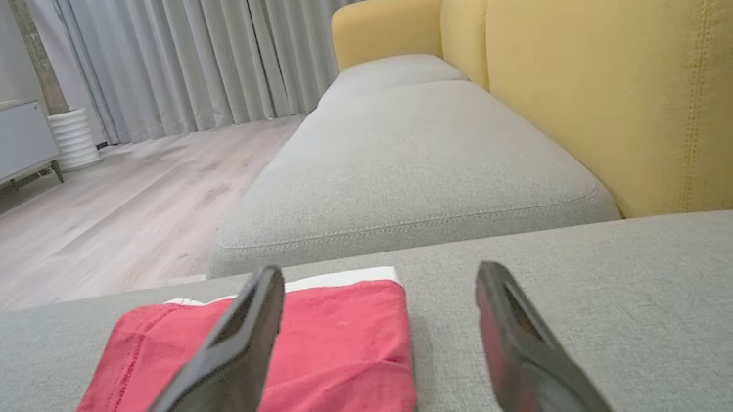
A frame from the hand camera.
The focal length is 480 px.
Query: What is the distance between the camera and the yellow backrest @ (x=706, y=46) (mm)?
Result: 485 mm
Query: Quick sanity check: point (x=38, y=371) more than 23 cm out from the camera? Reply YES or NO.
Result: YES
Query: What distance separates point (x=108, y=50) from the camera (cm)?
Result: 364.2 cm
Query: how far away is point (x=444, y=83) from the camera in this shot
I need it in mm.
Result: 1476 mm
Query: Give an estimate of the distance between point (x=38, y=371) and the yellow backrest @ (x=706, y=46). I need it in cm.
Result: 66.0 cm
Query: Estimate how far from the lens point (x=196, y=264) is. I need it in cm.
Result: 143.5 cm
